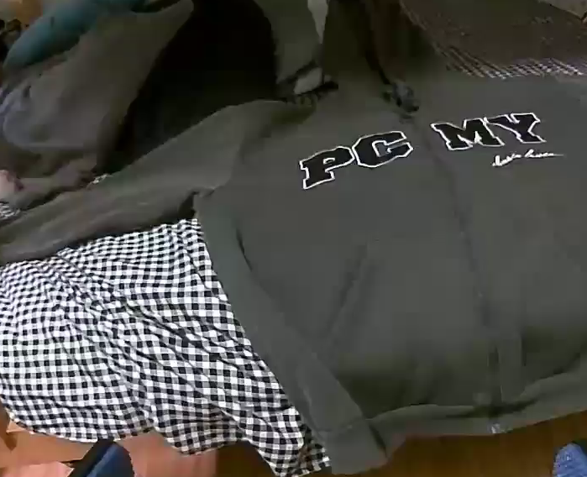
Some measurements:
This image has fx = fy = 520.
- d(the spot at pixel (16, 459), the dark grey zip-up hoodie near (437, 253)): 58.8 centimeters.
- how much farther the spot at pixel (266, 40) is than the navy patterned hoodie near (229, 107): No navy patterned hoodie in this image.
